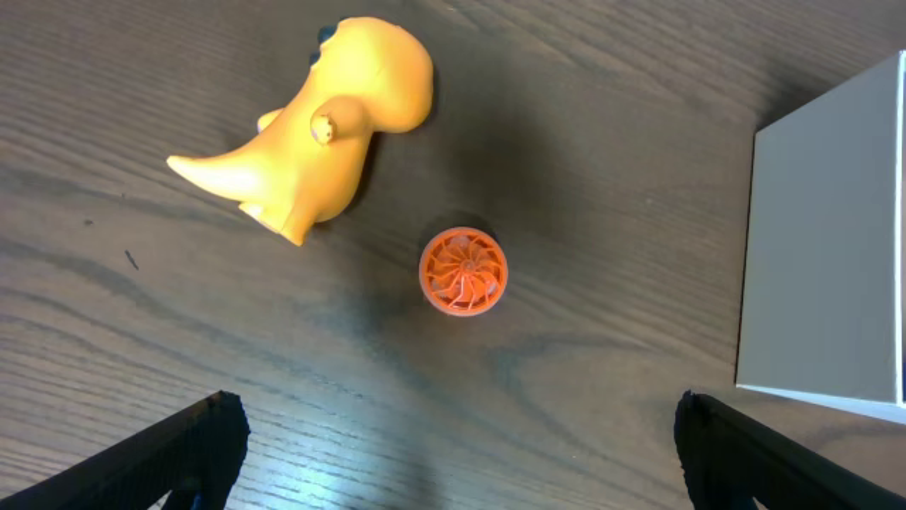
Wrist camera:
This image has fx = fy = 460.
Which side, right or left, should the arm veer to deliberately nudge the orange toy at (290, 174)? Return JSON.
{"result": "left"}

Printing this photo line by line beginning at the top, would the orange disc start printing later than the orange toy? Return JSON.
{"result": "yes"}

Does the right side of the frame lie nearer to the orange toy than the left side does? Return JSON.
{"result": "no"}

